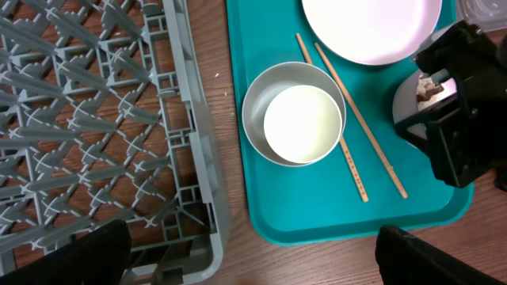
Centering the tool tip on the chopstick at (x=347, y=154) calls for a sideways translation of 124 millimeters to the right.
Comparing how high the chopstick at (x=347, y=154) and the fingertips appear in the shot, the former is higher.
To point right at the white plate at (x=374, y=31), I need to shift 162 millimeters to the right and 57 millimeters up.
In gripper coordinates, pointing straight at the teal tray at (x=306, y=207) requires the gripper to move down.
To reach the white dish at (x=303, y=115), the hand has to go right.
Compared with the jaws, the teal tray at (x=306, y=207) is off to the right.
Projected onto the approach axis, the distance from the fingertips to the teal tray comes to 199 millimeters.
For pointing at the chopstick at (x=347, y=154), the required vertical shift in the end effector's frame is down.
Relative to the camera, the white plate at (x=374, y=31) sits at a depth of 343 millimeters.
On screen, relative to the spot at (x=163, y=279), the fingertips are higher.
